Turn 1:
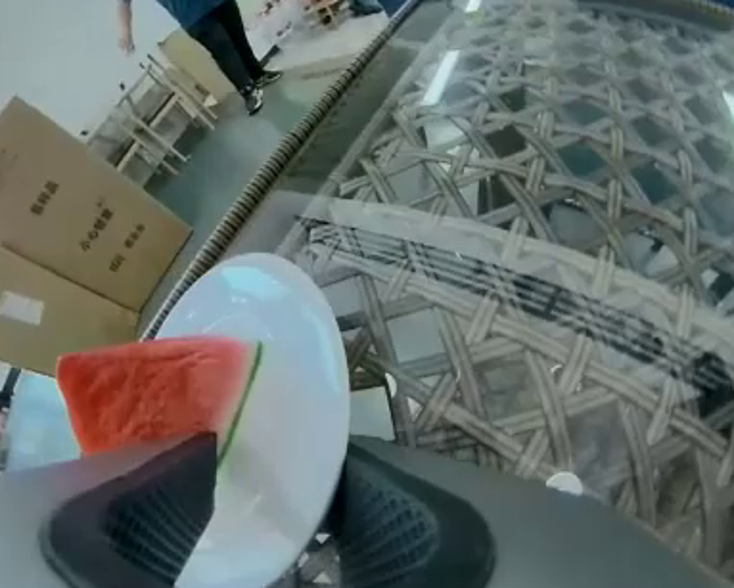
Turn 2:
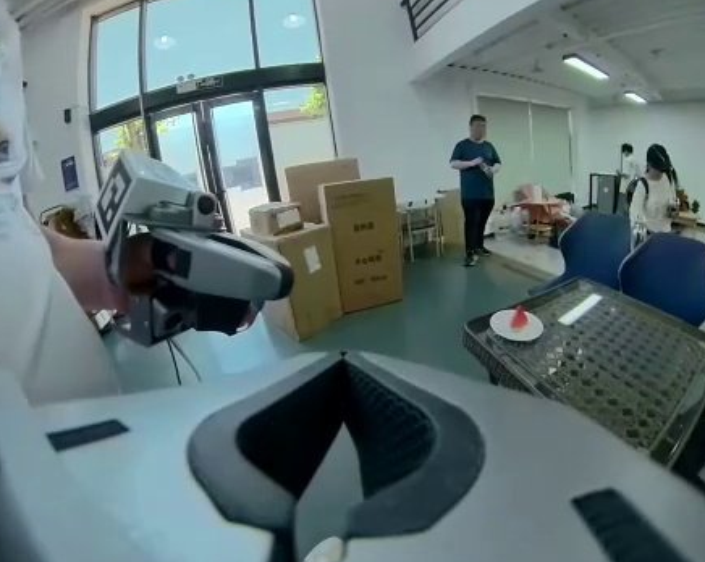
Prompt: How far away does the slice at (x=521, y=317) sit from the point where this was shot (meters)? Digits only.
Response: 0.642

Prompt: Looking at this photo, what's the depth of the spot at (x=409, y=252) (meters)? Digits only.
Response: 3.003

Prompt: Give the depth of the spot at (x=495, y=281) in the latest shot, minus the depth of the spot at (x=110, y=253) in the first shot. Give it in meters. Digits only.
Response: 1.304

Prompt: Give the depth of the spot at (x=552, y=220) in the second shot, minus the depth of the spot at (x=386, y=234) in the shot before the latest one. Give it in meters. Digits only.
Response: 3.151

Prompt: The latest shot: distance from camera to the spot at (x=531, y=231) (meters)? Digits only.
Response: 3.576

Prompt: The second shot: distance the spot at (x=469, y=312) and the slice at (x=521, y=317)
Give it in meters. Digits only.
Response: 1.382

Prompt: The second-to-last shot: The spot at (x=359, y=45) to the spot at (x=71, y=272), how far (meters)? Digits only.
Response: 2.662

